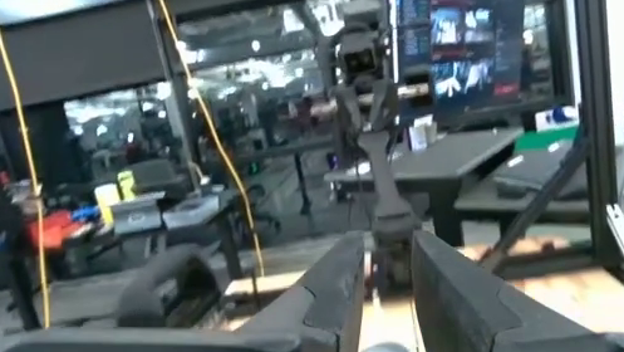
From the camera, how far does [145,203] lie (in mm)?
1965

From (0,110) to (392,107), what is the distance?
3788 mm

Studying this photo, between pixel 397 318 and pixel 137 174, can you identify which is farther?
pixel 137 174

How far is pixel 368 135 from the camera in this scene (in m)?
0.602

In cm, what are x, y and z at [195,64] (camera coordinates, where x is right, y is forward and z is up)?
(-97.6, 352.3, 93.8)

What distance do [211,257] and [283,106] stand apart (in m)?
1.440

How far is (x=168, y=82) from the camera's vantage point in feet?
11.059

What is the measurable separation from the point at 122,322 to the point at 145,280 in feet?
0.138

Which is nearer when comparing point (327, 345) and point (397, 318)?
point (327, 345)

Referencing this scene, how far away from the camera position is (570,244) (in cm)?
74.0

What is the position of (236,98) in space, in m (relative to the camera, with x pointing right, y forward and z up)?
(-0.636, 3.558, 0.662)

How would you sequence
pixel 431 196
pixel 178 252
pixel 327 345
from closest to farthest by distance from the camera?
pixel 327 345, pixel 178 252, pixel 431 196

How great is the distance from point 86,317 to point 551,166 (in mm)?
3115

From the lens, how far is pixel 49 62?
3320 millimetres

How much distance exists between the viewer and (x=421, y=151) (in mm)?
1317

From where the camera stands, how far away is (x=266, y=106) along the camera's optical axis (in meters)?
3.550

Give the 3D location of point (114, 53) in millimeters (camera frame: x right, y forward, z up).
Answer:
(-1531, 3304, 957)

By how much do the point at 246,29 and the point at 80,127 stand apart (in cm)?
163.5

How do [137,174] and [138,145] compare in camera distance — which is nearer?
[137,174]

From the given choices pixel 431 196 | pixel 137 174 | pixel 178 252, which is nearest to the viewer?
pixel 178 252

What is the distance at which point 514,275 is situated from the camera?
693 millimetres

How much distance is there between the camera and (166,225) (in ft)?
6.476

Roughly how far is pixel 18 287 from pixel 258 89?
83.63 inches
